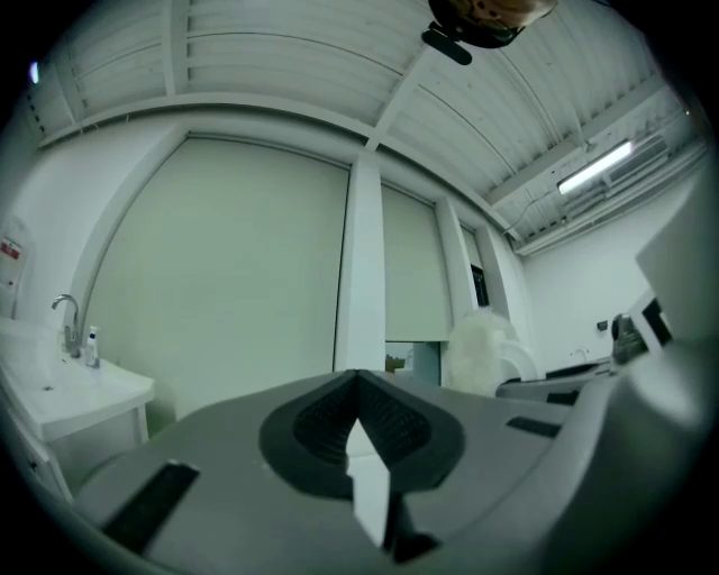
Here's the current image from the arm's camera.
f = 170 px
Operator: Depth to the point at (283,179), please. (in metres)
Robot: ~1.003 m
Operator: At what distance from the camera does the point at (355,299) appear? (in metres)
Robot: ~0.810 m
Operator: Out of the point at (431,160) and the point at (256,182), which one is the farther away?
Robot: the point at (431,160)
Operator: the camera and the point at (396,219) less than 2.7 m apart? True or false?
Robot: true
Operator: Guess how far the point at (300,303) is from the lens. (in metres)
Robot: ~0.835 m
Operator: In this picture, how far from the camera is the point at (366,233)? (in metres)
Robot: ~0.966 m
